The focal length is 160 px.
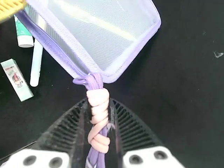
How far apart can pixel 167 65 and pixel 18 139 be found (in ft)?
0.910

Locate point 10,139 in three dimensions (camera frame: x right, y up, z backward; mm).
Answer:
(-144, -84, -231)

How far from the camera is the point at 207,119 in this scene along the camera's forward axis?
321mm

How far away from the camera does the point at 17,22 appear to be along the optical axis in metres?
0.225

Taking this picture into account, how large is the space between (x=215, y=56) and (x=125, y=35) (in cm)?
20.3

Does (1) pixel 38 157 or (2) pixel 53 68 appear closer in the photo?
(1) pixel 38 157

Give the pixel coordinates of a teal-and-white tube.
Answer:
(22, 33)

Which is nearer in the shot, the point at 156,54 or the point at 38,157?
the point at 38,157

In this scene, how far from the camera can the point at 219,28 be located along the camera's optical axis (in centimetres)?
33.0

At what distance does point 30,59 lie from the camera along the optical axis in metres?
0.241

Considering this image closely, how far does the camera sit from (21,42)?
0.744ft

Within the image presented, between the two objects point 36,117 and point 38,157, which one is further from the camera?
point 36,117

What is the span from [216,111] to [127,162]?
330 mm

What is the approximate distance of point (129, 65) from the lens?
281 mm

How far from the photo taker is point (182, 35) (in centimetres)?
30.7

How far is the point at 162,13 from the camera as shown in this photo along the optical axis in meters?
0.295

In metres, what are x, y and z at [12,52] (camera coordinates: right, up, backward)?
(-0.144, 0.044, -0.235)

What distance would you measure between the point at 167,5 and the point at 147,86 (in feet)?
0.510
